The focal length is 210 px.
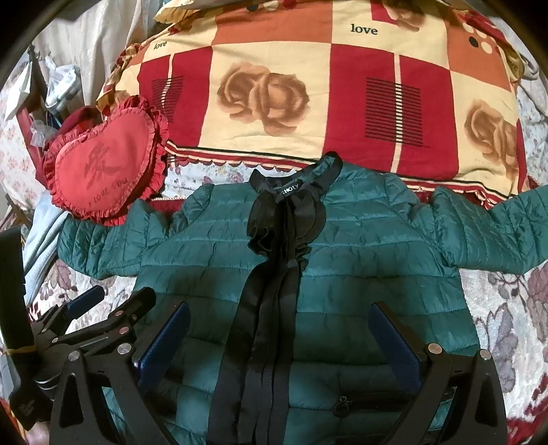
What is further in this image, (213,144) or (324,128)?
(213,144)

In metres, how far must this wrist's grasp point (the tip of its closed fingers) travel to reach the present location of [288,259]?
0.113

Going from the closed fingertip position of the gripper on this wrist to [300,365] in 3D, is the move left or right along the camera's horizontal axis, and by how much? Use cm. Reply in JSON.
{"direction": "right", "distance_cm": 2.0}

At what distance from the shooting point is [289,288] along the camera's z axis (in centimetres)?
21.2

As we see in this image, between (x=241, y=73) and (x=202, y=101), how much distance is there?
111 millimetres

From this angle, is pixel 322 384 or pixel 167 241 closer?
pixel 322 384

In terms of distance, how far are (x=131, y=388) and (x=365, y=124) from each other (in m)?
0.437

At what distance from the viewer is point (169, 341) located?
80 mm

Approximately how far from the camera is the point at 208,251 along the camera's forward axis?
28.4 cm

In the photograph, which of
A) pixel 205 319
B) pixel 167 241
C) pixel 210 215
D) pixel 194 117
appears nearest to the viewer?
pixel 205 319

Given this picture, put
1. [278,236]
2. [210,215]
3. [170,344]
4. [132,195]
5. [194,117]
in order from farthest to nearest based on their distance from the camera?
[132,195] → [194,117] → [210,215] → [278,236] → [170,344]

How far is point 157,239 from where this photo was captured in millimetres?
319

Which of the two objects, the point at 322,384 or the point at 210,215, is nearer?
the point at 322,384

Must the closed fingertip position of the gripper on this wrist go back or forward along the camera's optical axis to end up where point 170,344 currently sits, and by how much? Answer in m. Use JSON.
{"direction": "back", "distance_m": 0.048}

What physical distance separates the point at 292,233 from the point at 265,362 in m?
0.161

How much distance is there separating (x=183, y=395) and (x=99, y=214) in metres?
0.512

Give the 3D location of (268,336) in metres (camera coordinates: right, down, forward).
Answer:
(-0.007, 0.088, 0.183)

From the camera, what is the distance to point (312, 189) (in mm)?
347

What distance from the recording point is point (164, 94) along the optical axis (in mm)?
379

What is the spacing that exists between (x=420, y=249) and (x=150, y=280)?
0.361 m

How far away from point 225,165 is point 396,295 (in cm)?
39.7

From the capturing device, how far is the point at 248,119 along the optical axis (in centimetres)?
37.5

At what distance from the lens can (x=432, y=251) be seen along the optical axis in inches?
8.01

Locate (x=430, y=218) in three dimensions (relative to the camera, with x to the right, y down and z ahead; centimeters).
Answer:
(20.5, -3.2, 22.5)

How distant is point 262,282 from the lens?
221 millimetres

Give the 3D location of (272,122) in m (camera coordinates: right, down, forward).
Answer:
(-0.007, -0.235, 0.364)

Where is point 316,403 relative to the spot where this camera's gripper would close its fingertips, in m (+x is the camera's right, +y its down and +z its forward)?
(0.032, 0.095, 0.005)
